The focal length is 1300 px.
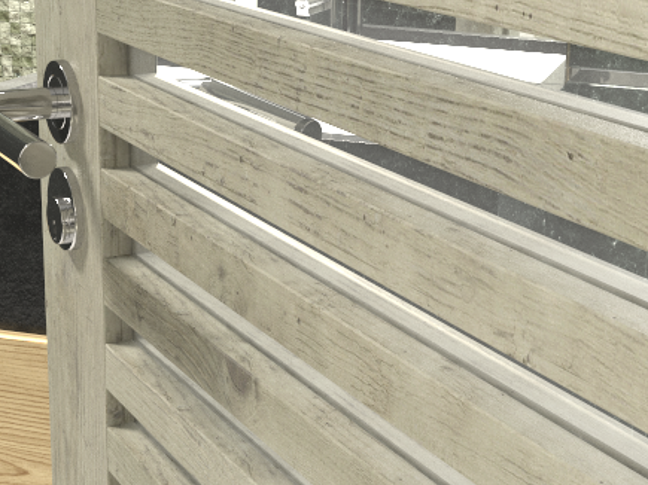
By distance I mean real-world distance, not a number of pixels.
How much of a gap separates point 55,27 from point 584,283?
599 mm

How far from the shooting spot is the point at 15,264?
1890mm

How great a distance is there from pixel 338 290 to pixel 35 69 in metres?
1.92

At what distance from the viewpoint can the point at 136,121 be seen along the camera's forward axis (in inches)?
34.1

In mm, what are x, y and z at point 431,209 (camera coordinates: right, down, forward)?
(50, -15, 601)

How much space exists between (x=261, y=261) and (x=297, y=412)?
90 mm

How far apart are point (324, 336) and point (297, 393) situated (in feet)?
0.24

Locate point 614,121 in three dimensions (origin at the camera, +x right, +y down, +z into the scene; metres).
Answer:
(0.11, -0.05, 0.48)

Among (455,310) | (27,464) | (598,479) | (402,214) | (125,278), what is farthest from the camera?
(27,464)

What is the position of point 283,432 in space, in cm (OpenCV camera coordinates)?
(-2, 10, 72)

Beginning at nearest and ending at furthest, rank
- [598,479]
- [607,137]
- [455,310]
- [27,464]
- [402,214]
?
[607,137]
[598,479]
[455,310]
[402,214]
[27,464]

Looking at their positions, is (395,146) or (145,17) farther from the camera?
(145,17)

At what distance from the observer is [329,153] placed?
681mm

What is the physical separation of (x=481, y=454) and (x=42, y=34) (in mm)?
602

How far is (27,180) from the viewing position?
185 centimetres

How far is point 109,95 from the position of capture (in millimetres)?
906

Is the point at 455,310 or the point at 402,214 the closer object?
the point at 455,310

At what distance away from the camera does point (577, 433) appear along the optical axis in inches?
20.6

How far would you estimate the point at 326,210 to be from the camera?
2.12ft

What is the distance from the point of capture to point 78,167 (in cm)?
98

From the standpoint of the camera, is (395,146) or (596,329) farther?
(395,146)

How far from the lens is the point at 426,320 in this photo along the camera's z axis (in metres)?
0.62

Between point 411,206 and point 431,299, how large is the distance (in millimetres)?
56
